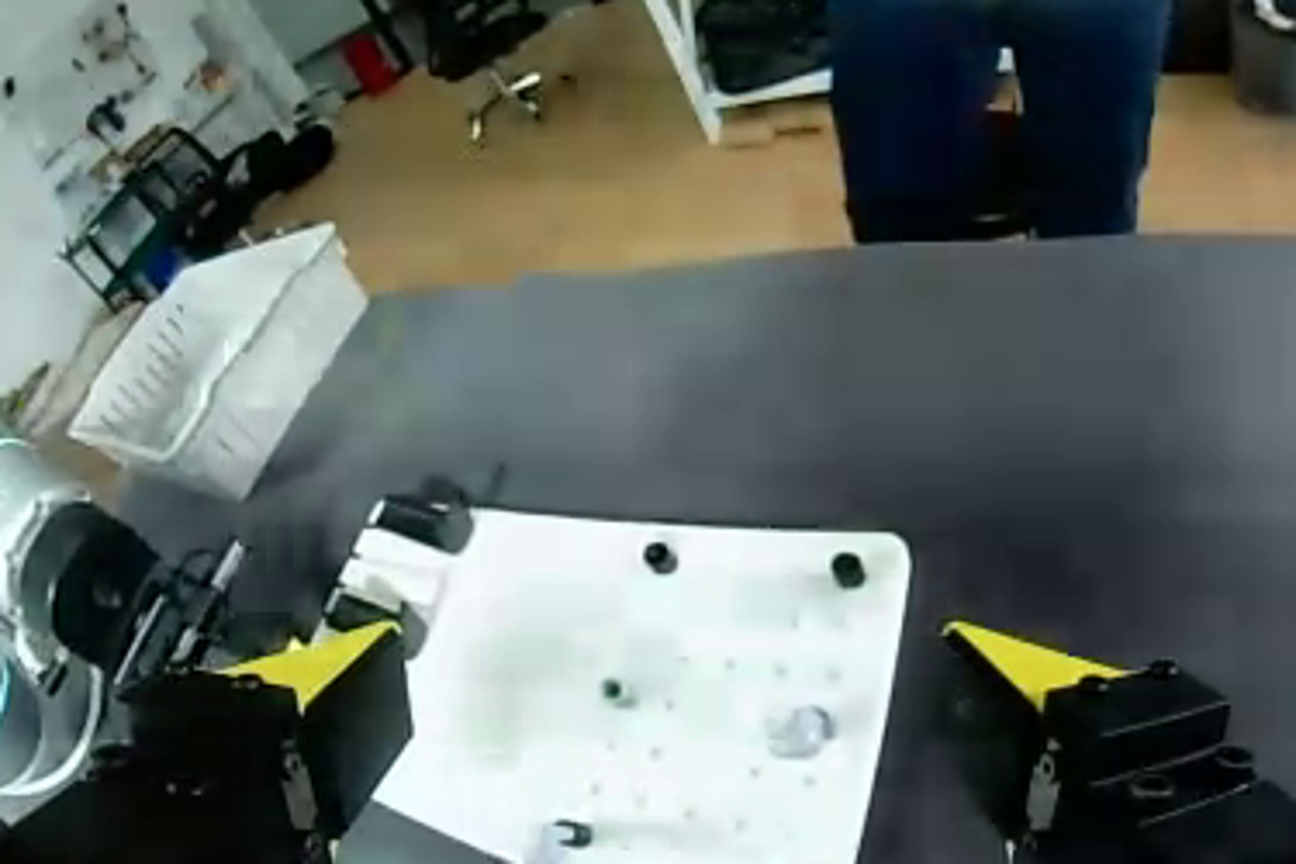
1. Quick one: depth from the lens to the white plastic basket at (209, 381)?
approx. 66 cm
